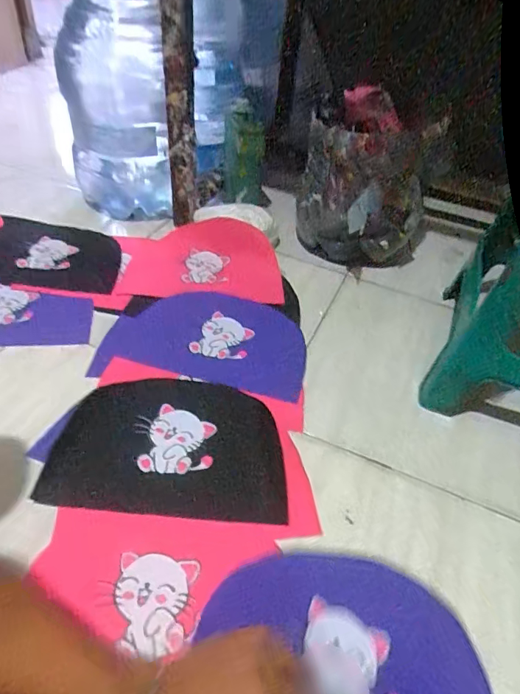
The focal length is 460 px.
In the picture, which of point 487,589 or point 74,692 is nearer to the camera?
point 74,692

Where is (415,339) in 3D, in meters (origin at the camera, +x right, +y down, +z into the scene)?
(0.256, -0.013, 0.759)

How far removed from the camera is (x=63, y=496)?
1.710ft

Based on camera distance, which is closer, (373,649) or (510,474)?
(373,649)

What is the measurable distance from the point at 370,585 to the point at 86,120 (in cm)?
87.4

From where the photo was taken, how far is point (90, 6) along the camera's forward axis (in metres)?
0.795

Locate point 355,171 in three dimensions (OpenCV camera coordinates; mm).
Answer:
(167, -308, 807)

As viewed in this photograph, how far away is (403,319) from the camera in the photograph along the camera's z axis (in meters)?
0.813

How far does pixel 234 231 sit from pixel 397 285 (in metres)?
0.336

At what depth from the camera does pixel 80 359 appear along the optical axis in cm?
68.0

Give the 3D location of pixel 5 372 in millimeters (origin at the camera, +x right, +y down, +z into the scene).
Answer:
(-358, 36, 649)

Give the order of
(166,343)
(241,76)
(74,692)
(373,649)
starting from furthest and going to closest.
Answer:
1. (241,76)
2. (166,343)
3. (373,649)
4. (74,692)

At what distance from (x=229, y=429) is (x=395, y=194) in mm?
512

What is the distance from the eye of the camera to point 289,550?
1.655 feet

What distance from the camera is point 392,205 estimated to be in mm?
827

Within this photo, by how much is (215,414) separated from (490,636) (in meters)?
0.386

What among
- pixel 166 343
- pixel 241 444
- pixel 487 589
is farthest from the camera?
pixel 166 343

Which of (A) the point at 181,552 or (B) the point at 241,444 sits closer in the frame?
(A) the point at 181,552

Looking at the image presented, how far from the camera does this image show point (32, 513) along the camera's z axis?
500 millimetres

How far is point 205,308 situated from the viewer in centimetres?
78.5

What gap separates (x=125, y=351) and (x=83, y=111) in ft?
1.505

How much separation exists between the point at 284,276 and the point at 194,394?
0.348 m

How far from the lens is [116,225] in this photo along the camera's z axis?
3.205 feet
